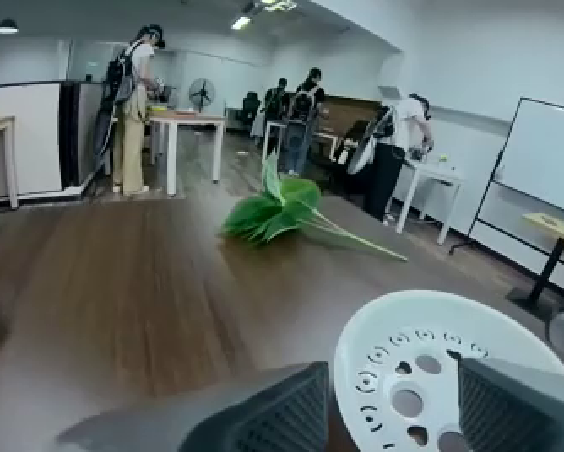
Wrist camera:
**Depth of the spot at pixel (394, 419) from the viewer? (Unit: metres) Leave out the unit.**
0.15

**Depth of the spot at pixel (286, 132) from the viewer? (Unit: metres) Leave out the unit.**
3.68

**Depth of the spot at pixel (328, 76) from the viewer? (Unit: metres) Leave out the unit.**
4.45

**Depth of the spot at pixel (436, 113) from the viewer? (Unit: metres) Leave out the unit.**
2.56

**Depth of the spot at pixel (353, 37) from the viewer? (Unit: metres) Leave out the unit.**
3.77

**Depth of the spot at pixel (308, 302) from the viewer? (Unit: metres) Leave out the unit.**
0.28

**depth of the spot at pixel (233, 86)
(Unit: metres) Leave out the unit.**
6.18

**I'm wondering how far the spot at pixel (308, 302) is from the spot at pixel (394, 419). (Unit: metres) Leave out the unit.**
0.15

